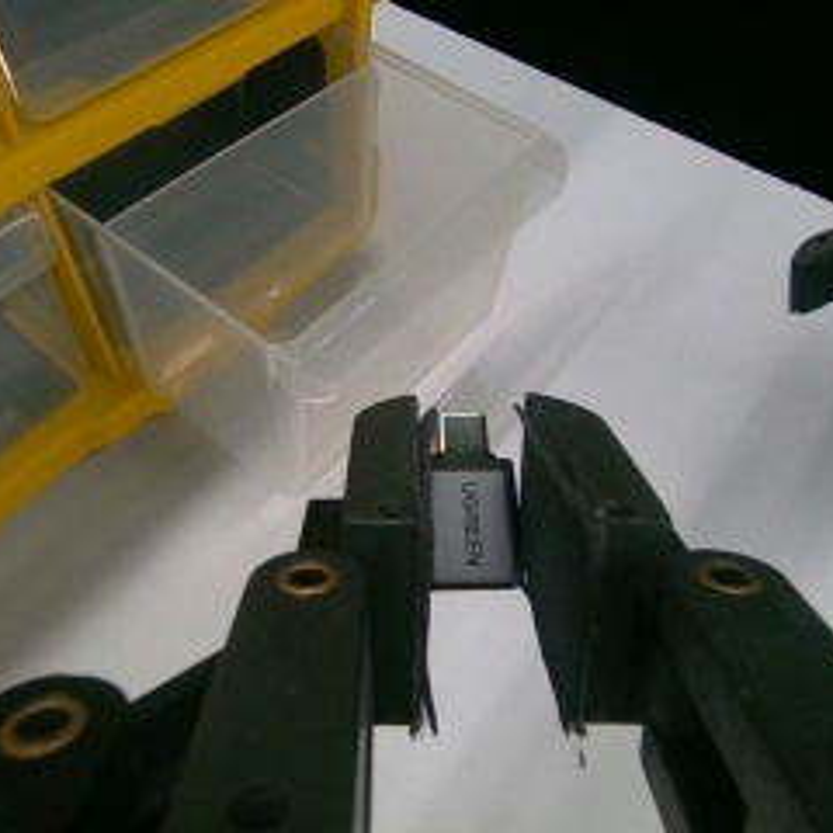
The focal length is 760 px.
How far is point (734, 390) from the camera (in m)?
0.306
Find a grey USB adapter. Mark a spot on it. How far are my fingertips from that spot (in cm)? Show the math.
Where the fingertips would meet: pixel (457, 466), depth ~ 11.4 cm
Grey USB adapter: pixel (470, 491), depth ~ 9.1 cm
Ahead = object depth - fingertip depth = 9.1 - 11.4 = -2.3 cm
Right of the fingertips ~ 0.0 cm
Down from the fingertips ~ 0.2 cm
Distance = sqrt(ahead**2 + right**2 + down**2) = sqrt((-2.3)**2 + 0.0**2 + 0.2**2) = 2.3 cm
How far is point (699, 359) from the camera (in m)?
0.314
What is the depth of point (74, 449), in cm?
25.7
